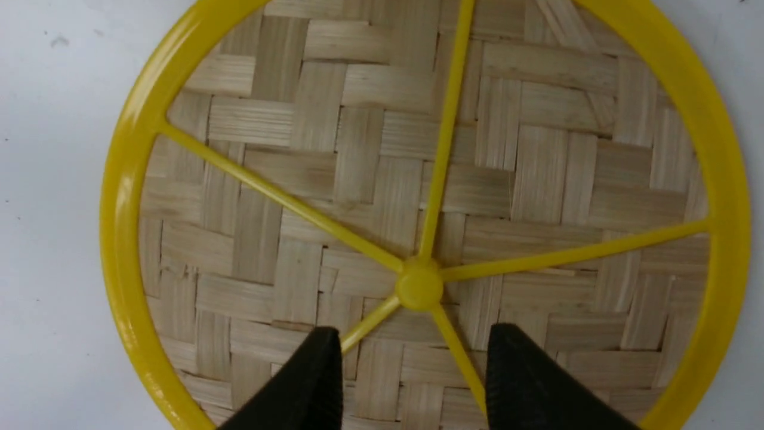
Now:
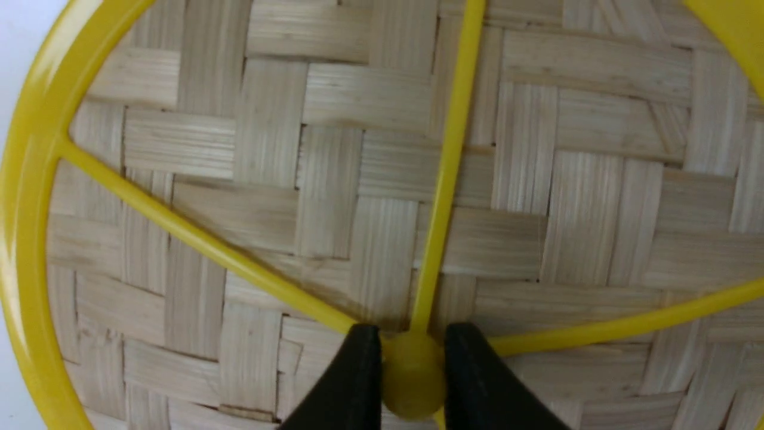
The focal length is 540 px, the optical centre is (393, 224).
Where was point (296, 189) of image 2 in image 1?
[335, 152]
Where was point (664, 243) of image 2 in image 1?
[600, 192]
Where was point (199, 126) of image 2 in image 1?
[266, 108]
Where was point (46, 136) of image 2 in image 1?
[151, 117]
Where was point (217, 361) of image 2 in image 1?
[272, 285]
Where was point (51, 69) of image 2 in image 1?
[159, 69]
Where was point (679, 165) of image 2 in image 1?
[609, 137]
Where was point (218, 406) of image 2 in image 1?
[271, 322]
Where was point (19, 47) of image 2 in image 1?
[129, 55]
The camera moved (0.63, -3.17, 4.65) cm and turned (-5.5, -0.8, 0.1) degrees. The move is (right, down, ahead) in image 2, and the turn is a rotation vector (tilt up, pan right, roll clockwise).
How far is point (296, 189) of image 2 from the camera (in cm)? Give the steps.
In image 1: (335, 152)
Lens distortion: small
With the camera's turn undone = (335, 152) rotated by (5.5, 0.8, -0.1) degrees = (341, 99)
Parallax in y = 99 − 189 = -90 px
Pixels from centre = 99 − 224 = -125 px
Depth = (focal length × move down − pixels from centre × move ahead) ÷ parallax = (540 × (-3.17) − (-125) × 4.65) ÷ (-90) = (-1711.8 − (-581.25)) ÷ (-90) = -1130.55 ÷ (-90) = 12.6 cm
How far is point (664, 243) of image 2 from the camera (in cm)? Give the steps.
In image 1: (600, 192)
Lens distortion: small
With the camera's turn undone = (600, 192) rotated by (5.5, 0.8, -0.1) degrees = (611, 139)
Parallax in y = 139 − 243 = -104 px
Pixels from centre = 139 − 224 = -85 px
Depth = (focal length × move down − pixels from centre × move ahead) ÷ parallax = (540 × (-3.17) − (-85) × 4.65) ÷ (-104) = (-1711.8 − (-395.25)) ÷ (-104) = -1316.55 ÷ (-104) = 12.7 cm
